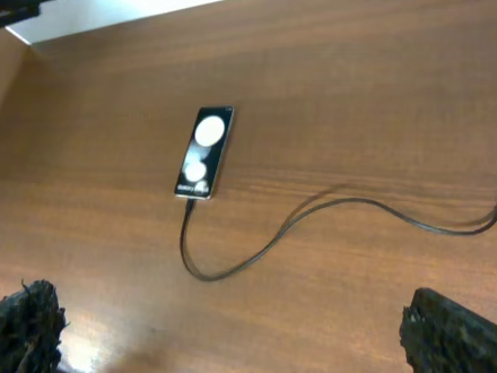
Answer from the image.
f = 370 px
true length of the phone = 17 centimeters
